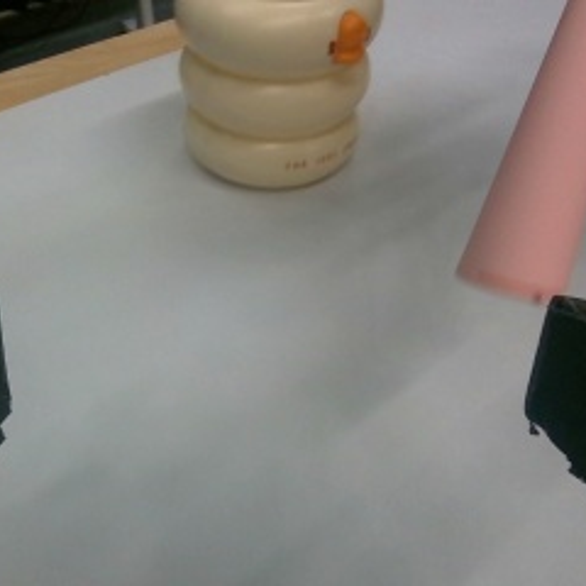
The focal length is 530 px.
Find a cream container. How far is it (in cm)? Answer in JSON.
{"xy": [274, 111], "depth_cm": 25.9}
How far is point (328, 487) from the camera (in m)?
0.19
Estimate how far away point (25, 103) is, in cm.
36.9
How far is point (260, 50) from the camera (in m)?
0.24
